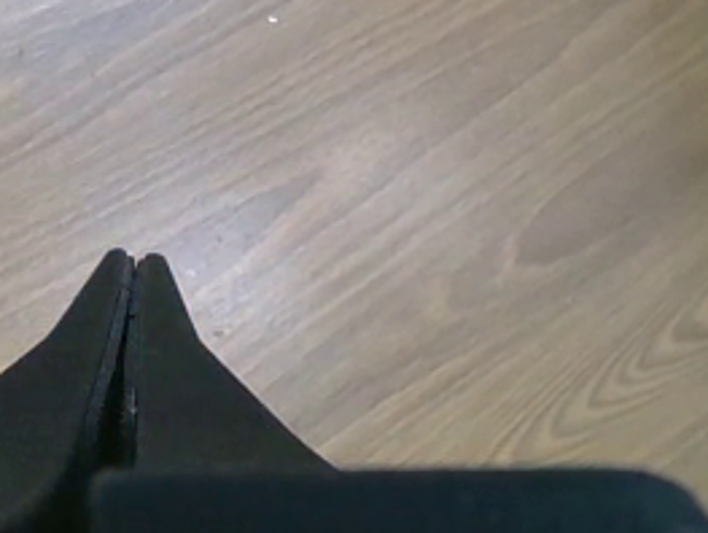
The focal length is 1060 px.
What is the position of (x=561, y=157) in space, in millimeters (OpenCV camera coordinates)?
(75, -41, 405)

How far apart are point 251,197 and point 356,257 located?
4.5cm

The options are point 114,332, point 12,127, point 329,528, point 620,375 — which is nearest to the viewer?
point 329,528

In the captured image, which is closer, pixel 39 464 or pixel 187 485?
pixel 187 485

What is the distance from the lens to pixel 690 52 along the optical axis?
0.428 metres

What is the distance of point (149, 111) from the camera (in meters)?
0.321

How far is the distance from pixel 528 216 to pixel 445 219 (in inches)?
1.43

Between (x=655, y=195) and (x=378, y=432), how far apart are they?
0.145 metres

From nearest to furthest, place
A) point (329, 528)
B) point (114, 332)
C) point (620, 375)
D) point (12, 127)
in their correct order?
point (329, 528) → point (114, 332) → point (12, 127) → point (620, 375)

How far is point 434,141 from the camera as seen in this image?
376 mm

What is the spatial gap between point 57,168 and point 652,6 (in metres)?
0.239

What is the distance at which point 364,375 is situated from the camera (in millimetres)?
377

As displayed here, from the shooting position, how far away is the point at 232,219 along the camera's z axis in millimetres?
342

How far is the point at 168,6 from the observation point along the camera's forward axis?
0.318 meters

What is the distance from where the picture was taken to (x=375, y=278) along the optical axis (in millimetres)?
373

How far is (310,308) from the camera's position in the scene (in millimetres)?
362

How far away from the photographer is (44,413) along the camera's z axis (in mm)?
87

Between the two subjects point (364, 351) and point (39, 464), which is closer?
point (39, 464)

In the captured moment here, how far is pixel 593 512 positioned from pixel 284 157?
31.6 centimetres

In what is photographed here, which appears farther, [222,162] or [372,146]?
[372,146]

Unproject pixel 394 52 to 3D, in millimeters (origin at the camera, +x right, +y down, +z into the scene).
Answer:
(13, -73, 362)

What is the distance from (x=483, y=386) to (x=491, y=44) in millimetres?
124

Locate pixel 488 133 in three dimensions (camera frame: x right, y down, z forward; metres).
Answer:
(0.047, -0.048, 0.387)
